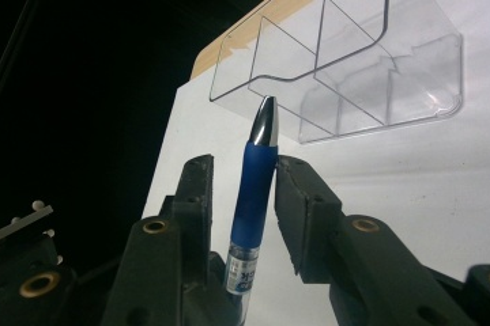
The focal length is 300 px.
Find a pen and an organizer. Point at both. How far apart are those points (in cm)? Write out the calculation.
Pen: pixel (260, 154), depth ≈ 9.6 cm
Organizer: pixel (354, 60), depth ≈ 14.6 cm
Offset in the image plane ≈ 7.2 cm
Depth offset = 14.6 - 9.6 = 5.0 cm
Straight-line distance = sqrt(offset in the image plane^2 + depth offset^2) = sqrt(7.2^2 + 5.0^2) = 8.8 cm
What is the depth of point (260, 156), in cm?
9.6
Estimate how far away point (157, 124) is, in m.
1.222
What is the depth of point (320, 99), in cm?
18.9
